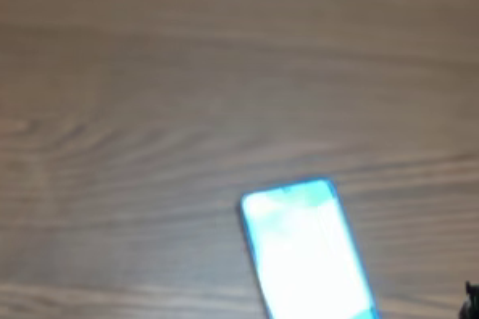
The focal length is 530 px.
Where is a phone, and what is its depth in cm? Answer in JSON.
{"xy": [320, 303], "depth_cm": 37.1}
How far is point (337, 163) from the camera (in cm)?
42.7
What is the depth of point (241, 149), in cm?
41.9
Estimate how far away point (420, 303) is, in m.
0.39
